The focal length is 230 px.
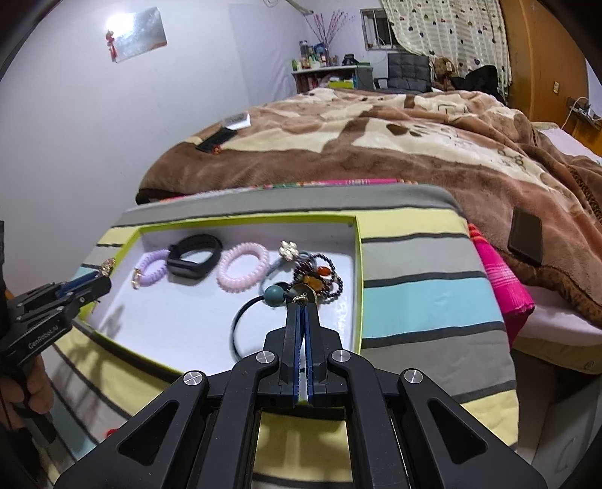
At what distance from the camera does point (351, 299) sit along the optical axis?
17.3 cm

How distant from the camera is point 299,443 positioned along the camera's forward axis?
10.4 cm

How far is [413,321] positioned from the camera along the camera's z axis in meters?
0.148

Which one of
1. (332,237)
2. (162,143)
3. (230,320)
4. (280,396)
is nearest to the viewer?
(280,396)

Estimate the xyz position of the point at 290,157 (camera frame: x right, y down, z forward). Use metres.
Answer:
(-0.022, -0.234, 0.534)

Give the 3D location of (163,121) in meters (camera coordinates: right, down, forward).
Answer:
(-0.907, -0.872, 1.162)

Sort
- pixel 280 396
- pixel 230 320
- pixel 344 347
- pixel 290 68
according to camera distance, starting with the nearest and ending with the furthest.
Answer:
pixel 280 396
pixel 344 347
pixel 230 320
pixel 290 68

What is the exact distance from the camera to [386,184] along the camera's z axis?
0.273m

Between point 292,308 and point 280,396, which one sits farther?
point 292,308

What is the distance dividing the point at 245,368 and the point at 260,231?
165mm

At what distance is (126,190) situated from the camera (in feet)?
3.729

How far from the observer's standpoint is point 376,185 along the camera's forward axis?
276 millimetres

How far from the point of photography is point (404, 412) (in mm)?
55

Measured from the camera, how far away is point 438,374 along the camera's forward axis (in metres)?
0.115

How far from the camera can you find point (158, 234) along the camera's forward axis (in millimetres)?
256

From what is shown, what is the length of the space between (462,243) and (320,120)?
72.6 centimetres

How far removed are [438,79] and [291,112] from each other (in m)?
1.744

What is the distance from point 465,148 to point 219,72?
177.0 cm

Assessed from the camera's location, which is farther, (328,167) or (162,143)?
(162,143)

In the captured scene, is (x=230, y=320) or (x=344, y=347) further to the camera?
(x=230, y=320)

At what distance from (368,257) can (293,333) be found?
12.8 centimetres

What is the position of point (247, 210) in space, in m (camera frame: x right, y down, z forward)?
(-0.065, -0.054, 0.283)
